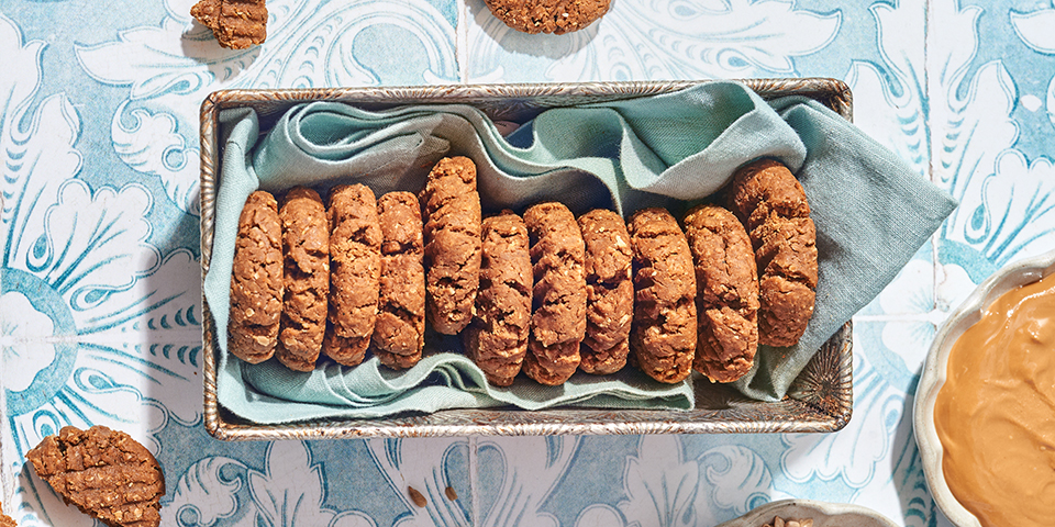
Estimate how far from the lens the oatmeal cookie at (777, 247) is. (in m) Just the number.
0.284
Estimate how far from the lens the metal loaf pan at (521, 104) is. (in m) Just the number.
0.298
Estimate how far from the lens the light blue linen napkin is. (in m) Just the number.
0.307
